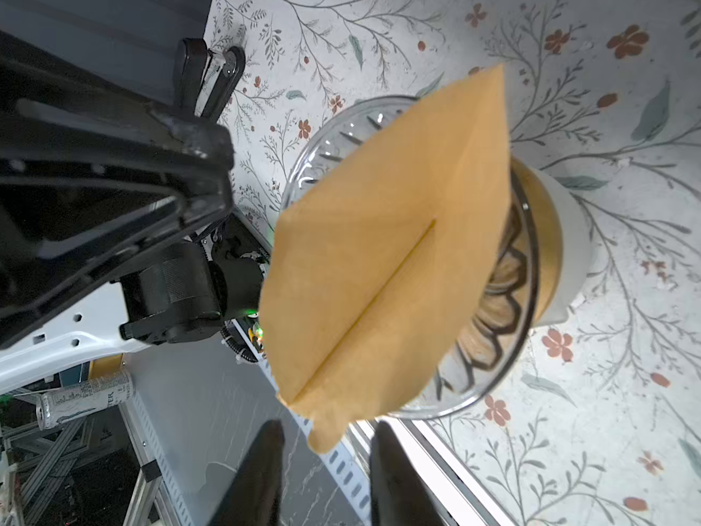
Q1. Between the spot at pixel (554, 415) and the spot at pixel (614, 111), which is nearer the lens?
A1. The spot at pixel (614, 111).

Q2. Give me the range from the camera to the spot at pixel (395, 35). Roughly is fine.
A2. 286 millimeters.

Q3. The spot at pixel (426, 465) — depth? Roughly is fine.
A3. 309 millimeters.

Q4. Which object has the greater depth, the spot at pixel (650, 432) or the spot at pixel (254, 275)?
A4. The spot at pixel (254, 275).

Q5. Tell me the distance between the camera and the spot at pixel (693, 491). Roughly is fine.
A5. 211 millimeters.

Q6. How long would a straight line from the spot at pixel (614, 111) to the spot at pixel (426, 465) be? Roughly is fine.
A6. 271 millimeters.

